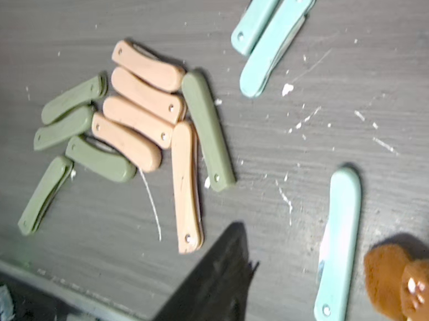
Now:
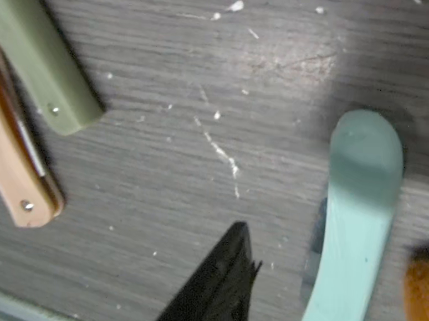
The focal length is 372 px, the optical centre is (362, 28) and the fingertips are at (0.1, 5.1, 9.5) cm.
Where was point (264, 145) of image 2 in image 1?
[304, 192]
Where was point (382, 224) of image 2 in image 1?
[351, 227]
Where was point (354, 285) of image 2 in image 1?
[339, 268]
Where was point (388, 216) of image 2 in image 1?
[355, 223]
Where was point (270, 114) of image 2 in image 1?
[308, 175]
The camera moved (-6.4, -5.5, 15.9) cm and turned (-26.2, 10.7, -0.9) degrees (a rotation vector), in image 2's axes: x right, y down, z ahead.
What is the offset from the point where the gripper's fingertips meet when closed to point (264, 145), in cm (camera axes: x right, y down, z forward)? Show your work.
Match in image 1: (304, 192)
Lens distortion: small, but non-square pixels can throw off triangulation
Depth by eye: about 12.6 cm
Right of the camera: about -3.3 cm
Down from the camera: about 3.7 cm
From the fingertips = (right, down, depth) - fingertips = (-3.3, 3.7, 12.6) - (0.1, 5.1, 9.5) = (-3.4, -1.4, 3.1) cm
Between the fingers? no
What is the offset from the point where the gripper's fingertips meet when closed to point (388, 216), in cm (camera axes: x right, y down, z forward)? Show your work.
Match in image 1: (355, 223)
Lens distortion: small, but non-square pixels can throw off triangulation
Depth by eye: about 10.9 cm
Right of the camera: about 0.8 cm
Down from the camera: about 5.2 cm
From the fingertips = (right, down, depth) - fingertips = (0.8, 5.2, 10.9) - (0.1, 5.1, 9.5) = (0.7, 0.1, 1.4) cm
Between the fingers? maybe
